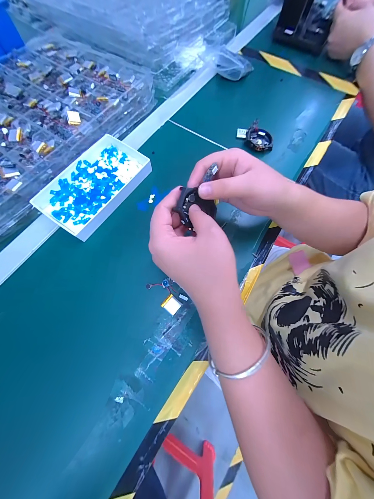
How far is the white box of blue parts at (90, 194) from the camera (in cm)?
29.6
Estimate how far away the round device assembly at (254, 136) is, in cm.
34.3
